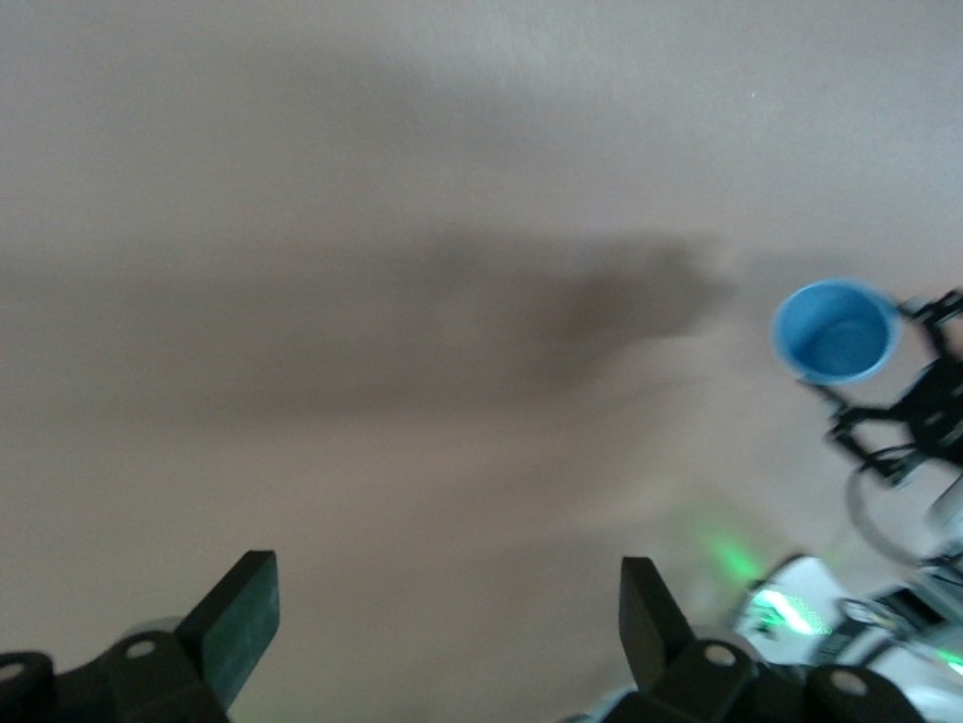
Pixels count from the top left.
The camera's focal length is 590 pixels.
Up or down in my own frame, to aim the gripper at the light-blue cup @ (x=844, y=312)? up
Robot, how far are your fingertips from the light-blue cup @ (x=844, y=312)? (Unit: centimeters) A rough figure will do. 45
